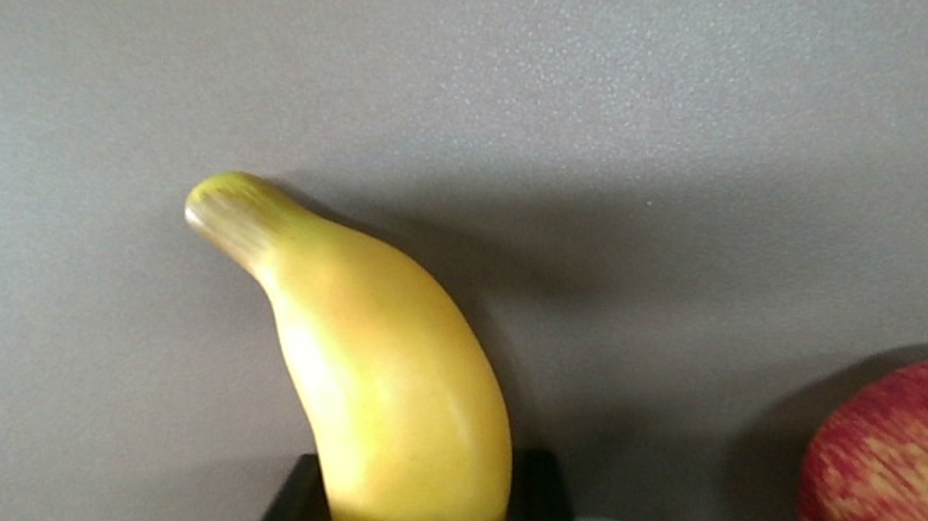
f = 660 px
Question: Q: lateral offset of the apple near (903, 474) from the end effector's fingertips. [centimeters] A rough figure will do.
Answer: right by 8 centimeters

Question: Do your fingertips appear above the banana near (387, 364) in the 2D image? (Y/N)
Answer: N

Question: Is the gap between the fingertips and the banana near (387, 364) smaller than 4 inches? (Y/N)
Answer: Y

